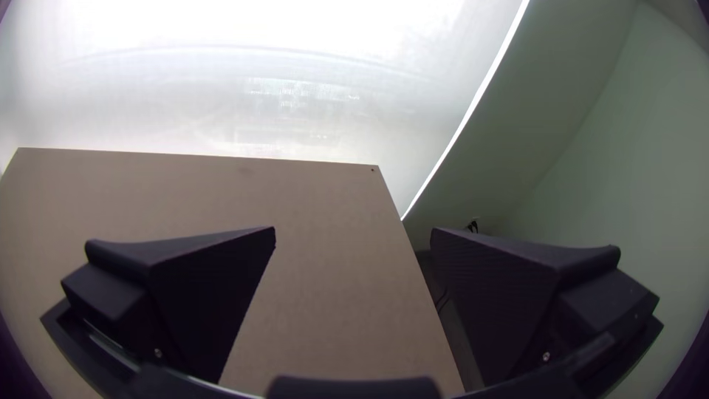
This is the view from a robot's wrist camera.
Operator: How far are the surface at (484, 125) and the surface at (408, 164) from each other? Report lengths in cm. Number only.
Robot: 28.5
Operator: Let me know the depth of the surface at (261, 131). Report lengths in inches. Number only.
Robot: 22.7
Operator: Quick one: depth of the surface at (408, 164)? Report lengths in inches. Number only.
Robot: 31.5
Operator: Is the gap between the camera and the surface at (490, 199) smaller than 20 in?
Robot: no
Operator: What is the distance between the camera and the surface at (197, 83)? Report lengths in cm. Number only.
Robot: 44.8
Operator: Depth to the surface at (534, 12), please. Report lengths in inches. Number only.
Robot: 17.9
